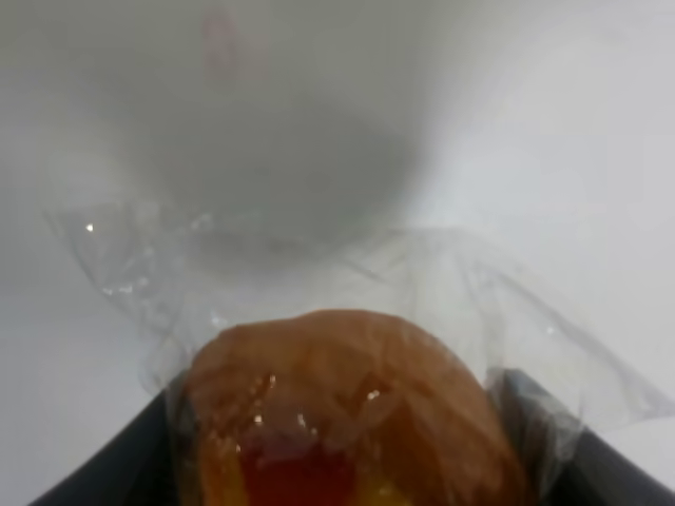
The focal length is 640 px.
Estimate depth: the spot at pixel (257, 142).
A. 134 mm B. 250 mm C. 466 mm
A.
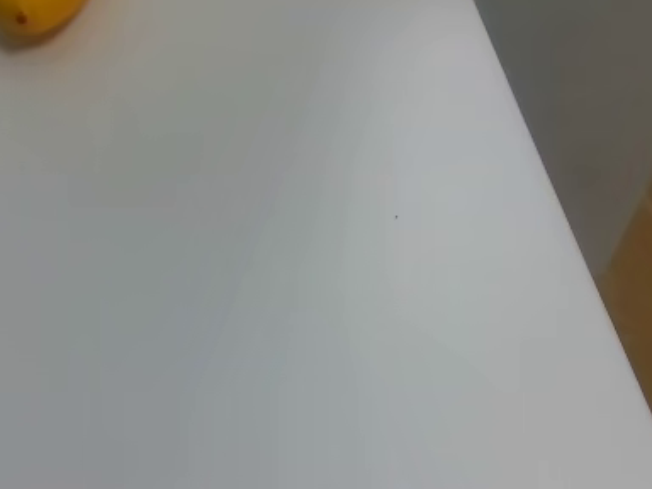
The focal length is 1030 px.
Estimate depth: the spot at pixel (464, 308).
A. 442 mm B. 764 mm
A.
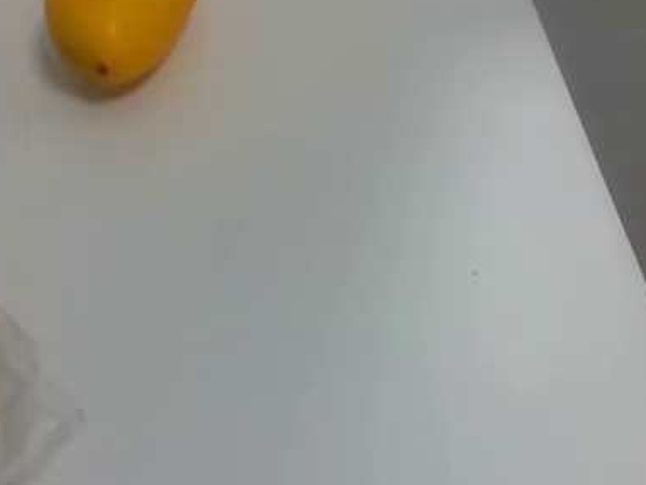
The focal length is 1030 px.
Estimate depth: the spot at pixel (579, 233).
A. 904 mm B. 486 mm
B.
